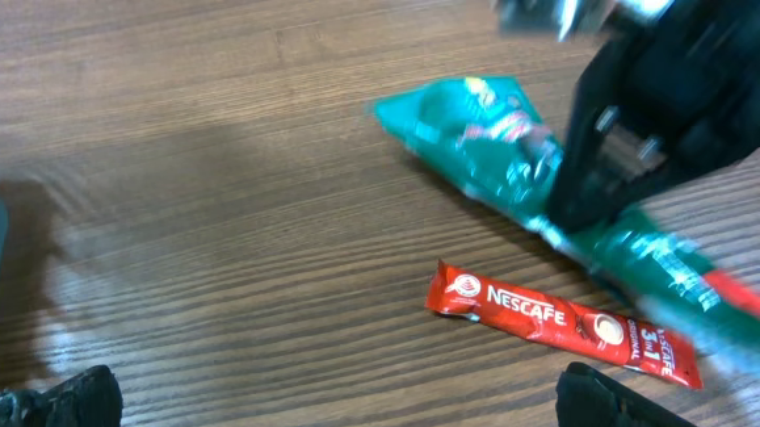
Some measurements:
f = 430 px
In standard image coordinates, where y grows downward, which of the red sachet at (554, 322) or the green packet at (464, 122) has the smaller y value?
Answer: the green packet
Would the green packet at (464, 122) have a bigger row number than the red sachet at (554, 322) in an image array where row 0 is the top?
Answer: no
